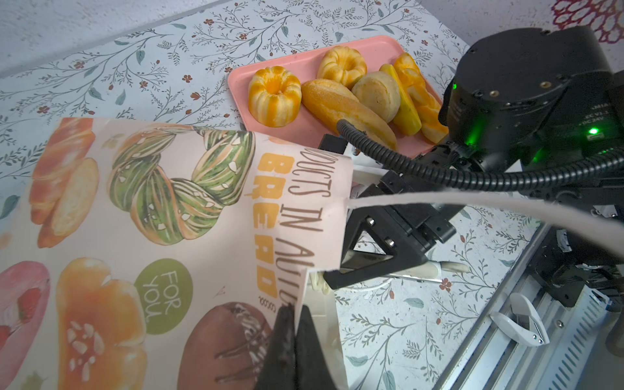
Of the two, the surface at (223, 81) and the surface at (522, 134), the farther is the surface at (223, 81).
Along the camera's viewing axis, the surface at (227, 19) is 45.6 centimetres out.
From where the picture was taken, the surface at (382, 127) is about 33.8 centimetres away.
Along the camera's viewing axis, the surface at (532, 77) is 12.4 centimetres out.
The camera depth at the surface at (129, 82) is 37.2 centimetres.
The distance of the surface at (223, 81) from the surface at (227, 19) is about 15.9 centimetres.
The surface at (243, 121) is at a depth of 35.9 centimetres.
